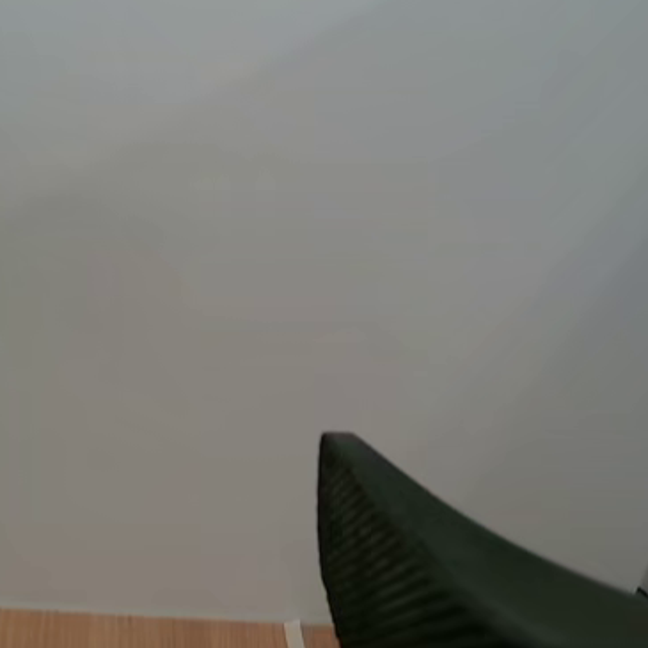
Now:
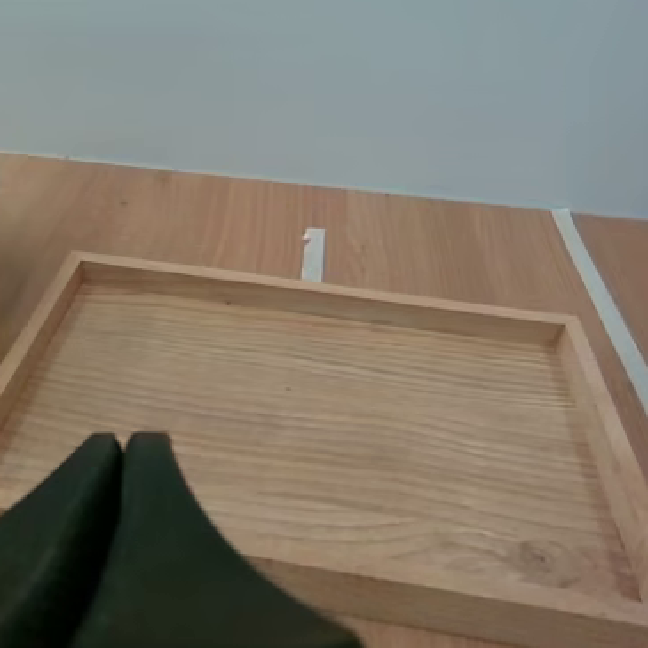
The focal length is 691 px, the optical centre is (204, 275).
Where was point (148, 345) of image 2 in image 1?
out of view
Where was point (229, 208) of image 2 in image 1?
out of view
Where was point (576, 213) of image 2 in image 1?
[305, 625]
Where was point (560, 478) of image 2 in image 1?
out of view
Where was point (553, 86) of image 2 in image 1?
[270, 524]
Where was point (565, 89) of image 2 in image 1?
[281, 527]
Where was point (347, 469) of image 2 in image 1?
out of view
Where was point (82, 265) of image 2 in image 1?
out of view
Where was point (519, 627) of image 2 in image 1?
out of view
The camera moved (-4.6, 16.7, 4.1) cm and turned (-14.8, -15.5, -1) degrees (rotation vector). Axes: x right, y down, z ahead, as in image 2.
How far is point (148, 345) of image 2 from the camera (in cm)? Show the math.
Match in image 1: out of view, so can't triangulate
Estimated depth ~ 33.7 cm
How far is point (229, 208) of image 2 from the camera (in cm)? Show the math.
Match in image 1: out of view, so can't triangulate
Estimated depth ~ 46.3 cm
